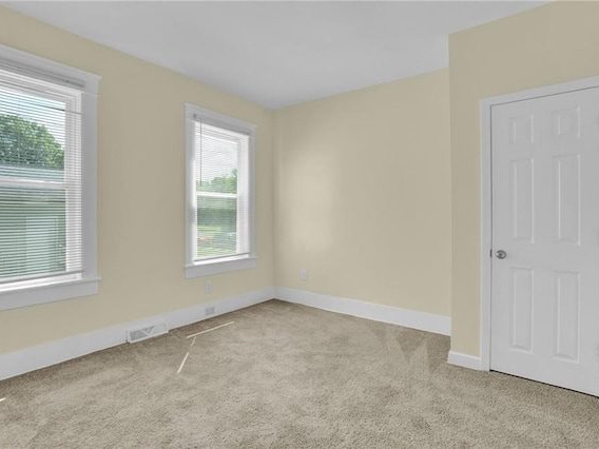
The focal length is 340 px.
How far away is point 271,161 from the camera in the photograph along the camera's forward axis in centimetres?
490

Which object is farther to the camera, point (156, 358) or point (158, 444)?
point (156, 358)

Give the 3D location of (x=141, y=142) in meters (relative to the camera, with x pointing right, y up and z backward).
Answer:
(-1.54, 0.80, -3.30)

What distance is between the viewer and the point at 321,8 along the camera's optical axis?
251 cm

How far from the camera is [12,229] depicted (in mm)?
2489

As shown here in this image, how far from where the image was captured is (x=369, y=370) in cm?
270

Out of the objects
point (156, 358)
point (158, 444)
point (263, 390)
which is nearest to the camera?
point (158, 444)

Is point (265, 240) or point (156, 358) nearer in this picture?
point (156, 358)

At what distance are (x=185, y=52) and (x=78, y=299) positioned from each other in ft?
7.82

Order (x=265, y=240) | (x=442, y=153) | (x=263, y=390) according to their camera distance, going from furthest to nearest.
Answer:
(x=265, y=240) → (x=442, y=153) → (x=263, y=390)

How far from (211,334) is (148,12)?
286 cm

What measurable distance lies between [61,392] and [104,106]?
2.31 m

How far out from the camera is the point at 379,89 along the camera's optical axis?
155 inches

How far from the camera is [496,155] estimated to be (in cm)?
268

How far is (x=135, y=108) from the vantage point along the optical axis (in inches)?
128

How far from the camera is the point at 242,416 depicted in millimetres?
2047

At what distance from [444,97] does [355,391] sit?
9.52ft

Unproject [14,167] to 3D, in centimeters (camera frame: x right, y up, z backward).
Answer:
(-213, 43, -250)

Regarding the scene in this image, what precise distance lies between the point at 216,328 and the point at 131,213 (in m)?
1.46

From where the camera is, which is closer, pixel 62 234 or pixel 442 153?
pixel 62 234

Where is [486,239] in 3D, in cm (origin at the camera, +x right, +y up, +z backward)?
(146, -12, -272)

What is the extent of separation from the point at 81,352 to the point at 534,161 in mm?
3862

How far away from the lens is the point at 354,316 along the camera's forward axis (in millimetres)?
4097
